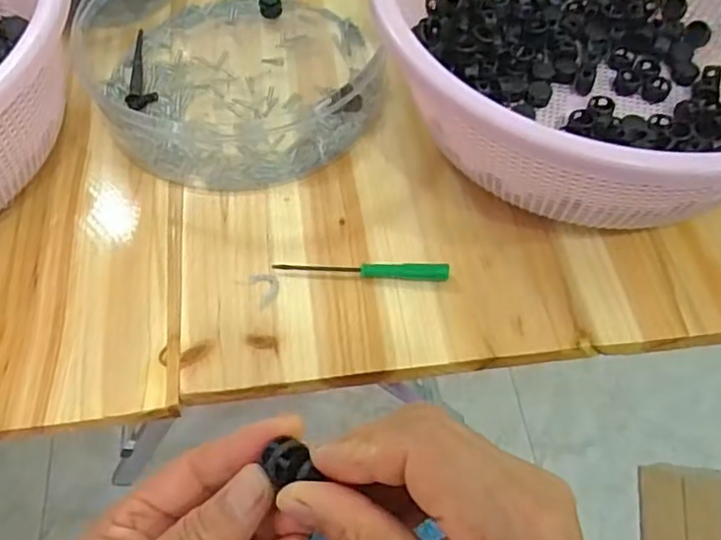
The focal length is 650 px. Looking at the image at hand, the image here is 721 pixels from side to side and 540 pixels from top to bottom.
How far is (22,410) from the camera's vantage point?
1.076ft

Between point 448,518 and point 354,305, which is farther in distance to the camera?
point 354,305

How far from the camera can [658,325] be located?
0.352 m

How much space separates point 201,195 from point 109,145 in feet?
0.253

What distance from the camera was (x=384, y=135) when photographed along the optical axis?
1.399 feet

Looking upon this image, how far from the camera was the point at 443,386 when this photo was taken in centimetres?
115.4

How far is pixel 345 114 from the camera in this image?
16.51 inches

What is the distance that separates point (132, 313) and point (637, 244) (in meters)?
0.292

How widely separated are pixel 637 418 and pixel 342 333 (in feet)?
3.220

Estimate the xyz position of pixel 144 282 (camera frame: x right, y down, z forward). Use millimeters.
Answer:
(-123, 7, 370)

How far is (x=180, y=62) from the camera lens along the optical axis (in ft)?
1.512

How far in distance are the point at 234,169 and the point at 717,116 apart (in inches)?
12.09

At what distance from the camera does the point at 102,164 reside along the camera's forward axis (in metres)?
0.416

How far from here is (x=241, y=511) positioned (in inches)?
8.79

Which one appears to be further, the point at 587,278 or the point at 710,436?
the point at 710,436

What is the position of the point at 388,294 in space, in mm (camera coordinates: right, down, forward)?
(16, 13, 362)

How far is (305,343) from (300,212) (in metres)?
0.088

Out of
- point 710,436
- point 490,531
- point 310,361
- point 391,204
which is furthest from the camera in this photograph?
point 710,436

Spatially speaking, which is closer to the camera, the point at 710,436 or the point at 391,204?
the point at 391,204

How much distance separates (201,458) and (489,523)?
114 millimetres

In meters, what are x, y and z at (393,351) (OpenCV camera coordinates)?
(0.017, 0.043, 0.343)

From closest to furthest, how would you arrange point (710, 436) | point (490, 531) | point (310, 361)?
1. point (490, 531)
2. point (310, 361)
3. point (710, 436)

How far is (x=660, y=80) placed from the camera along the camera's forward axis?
0.443 m
